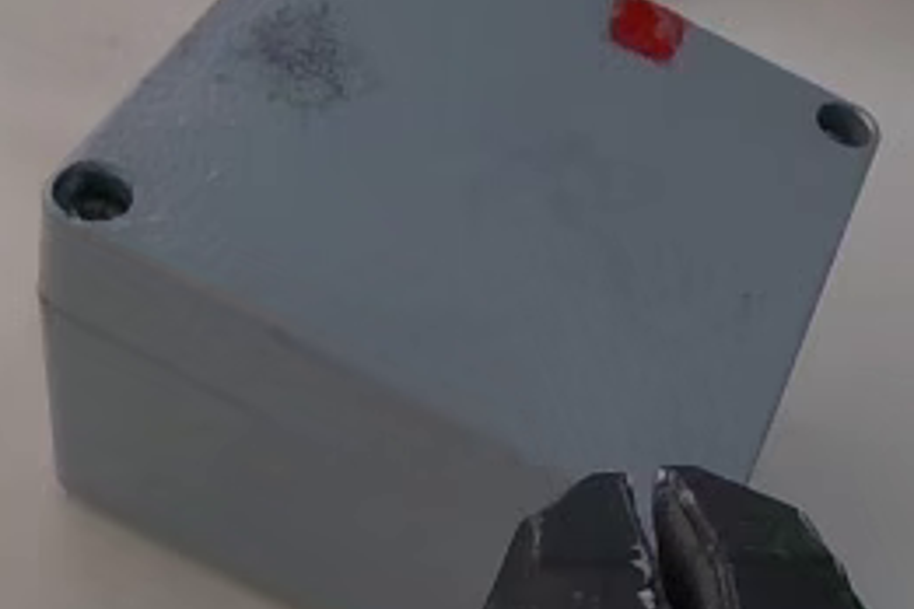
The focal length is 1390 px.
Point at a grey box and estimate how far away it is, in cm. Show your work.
Location: (449, 232)
Opposite edges: (107, 121), (759, 446)
Size in the image = sqrt((759 - 107)^2 + (446 - 121)^2) = 729 px
Actual size ≈ 7.6 cm
Depth = focal length * actual size / size in the image = 1390 * 7.6 / 729 = 14.5 cm
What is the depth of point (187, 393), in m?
0.150
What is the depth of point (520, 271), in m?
0.148
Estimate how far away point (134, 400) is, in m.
0.155
